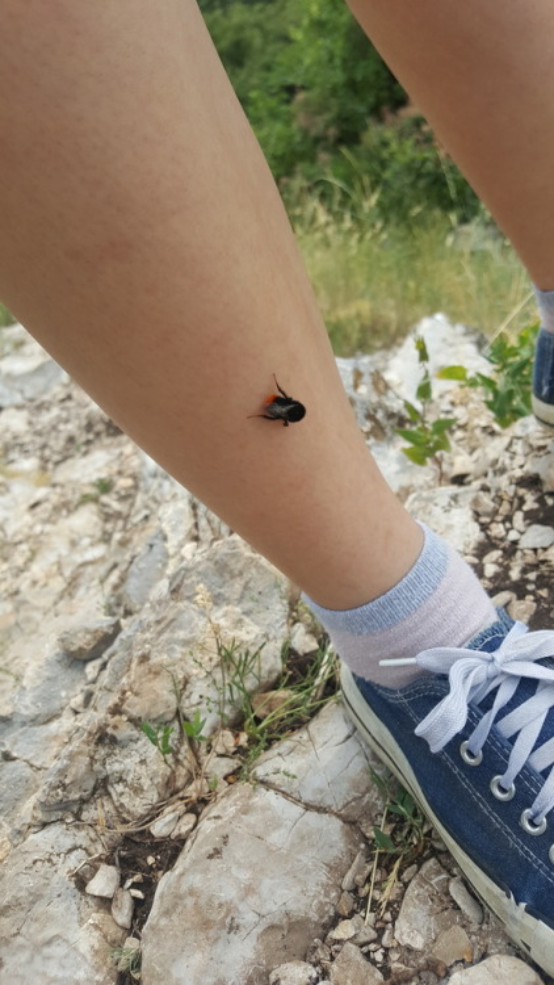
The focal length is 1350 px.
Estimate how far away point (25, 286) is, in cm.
59.4
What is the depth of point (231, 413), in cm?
63.0
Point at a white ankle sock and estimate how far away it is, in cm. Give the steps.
Location: (411, 615)
Edge pixels: (339, 654), (477, 579)
Apparent size = sqrt((477 - 339)^2 + (654 - 579)^2) = 157 px
Real size ≈ 8.5 cm
Depth = focal length * real size / apparent size = 1350 * 8.5 / 157 = 73.1 cm
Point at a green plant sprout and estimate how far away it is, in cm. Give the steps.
Location: (420, 423)
Edge pixels: (420, 335), (439, 480)
Apparent size = sqrt((439 - 420)^2 + (480 - 335)^2) = 146 px
Real size ≈ 11.1 cm
Depth = focal length * real size / apparent size = 1350 * 11.1 / 146 = 102.6 cm
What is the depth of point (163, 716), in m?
0.847
